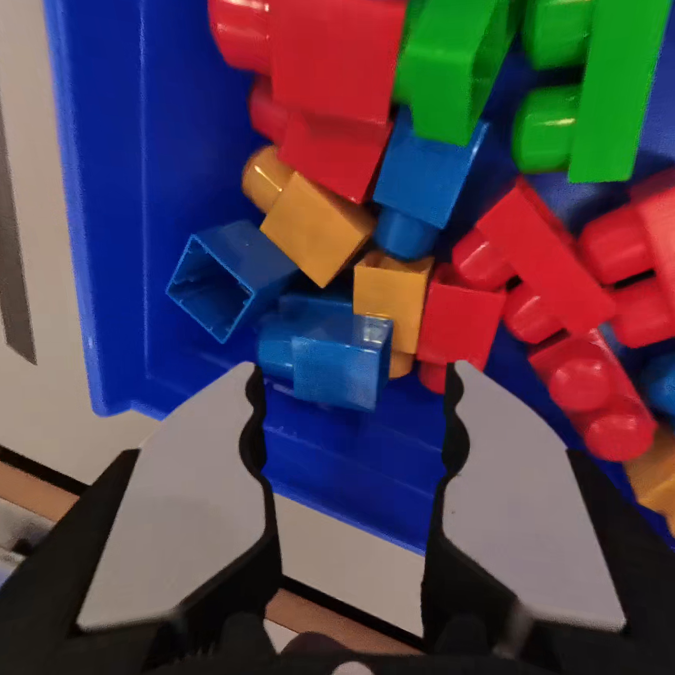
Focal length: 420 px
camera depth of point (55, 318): 30.6 cm
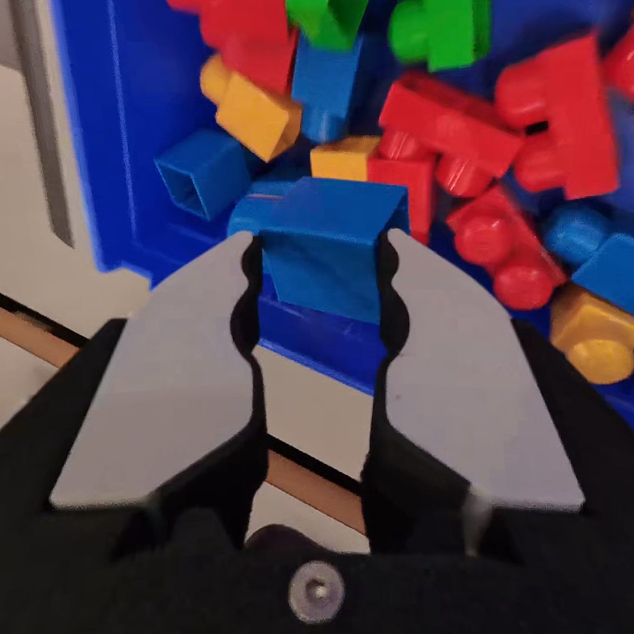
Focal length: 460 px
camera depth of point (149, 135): 23.7 cm
